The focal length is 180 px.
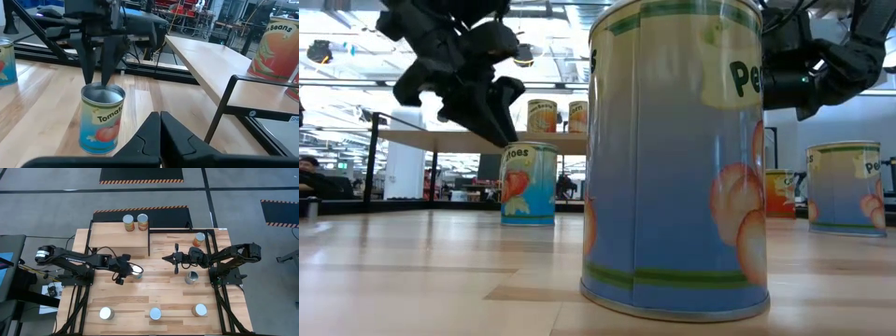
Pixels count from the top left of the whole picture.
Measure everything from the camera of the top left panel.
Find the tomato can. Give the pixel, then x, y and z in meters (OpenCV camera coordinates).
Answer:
(101, 119), at (-0.070, 0.052, 0.265)

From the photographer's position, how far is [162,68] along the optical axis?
66.5cm

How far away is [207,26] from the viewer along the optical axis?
472.4cm

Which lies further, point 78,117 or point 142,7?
point 142,7

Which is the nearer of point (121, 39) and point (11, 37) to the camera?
point (121, 39)

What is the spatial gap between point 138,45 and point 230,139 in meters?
0.283

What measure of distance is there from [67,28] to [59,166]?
31.8cm

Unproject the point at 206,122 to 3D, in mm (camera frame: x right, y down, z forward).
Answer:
(135, 93, 444)

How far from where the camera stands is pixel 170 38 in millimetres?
533

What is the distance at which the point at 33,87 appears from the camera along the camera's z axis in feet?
1.416

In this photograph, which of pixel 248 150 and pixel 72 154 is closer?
pixel 72 154

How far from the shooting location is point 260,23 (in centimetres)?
433.1

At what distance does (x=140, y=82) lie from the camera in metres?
0.584

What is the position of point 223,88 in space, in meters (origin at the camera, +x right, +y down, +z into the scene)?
(0.101, 0.006, 0.256)

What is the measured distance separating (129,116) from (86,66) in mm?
158

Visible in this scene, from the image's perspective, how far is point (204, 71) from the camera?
30.8 centimetres

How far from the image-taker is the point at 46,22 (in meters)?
0.889

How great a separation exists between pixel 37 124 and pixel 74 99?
4.42 inches
